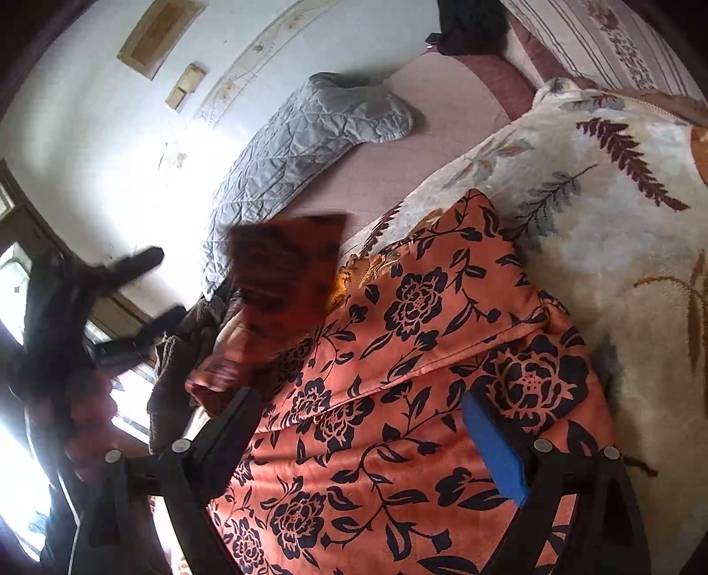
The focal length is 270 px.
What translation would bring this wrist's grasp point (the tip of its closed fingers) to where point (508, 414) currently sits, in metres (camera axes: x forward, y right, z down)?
(0.005, 0.086, 0.024)

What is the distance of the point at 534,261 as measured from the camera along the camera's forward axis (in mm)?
184

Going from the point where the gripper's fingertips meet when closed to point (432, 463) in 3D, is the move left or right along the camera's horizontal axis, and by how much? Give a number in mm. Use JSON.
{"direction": "right", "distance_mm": 45}

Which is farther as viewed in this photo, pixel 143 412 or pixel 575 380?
pixel 143 412

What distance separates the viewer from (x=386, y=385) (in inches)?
8.35

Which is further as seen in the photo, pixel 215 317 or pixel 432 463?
pixel 215 317

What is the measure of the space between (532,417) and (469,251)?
0.158m

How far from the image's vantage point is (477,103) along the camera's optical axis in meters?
0.362

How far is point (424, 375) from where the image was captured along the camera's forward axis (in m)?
0.201

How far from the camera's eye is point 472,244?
0.755 feet

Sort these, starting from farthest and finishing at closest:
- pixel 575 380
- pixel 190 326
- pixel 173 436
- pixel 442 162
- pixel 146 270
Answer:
pixel 190 326, pixel 173 436, pixel 442 162, pixel 146 270, pixel 575 380

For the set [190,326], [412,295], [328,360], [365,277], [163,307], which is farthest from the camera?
[163,307]

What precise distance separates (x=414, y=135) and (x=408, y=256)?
295 mm

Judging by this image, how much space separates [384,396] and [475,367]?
0.080 meters

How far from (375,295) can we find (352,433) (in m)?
0.154

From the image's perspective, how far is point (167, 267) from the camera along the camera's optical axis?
1.015m

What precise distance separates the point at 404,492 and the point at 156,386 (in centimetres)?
76.0

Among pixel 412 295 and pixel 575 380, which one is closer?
pixel 575 380

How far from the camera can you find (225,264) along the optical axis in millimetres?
588

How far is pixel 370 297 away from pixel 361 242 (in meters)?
0.191

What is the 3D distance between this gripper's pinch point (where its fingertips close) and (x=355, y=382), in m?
0.115

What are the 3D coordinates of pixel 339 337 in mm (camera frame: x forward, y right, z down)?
(296, -21, 28)

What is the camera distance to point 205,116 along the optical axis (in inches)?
23.78

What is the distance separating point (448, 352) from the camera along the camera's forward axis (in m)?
0.187

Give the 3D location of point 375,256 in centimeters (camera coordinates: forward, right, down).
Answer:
(36.0, 2.2, -7.3)

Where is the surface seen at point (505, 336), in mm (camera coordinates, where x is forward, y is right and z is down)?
(159, 96, 16)

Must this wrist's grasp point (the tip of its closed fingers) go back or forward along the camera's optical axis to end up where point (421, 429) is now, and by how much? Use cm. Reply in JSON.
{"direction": "forward", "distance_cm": 3.6}
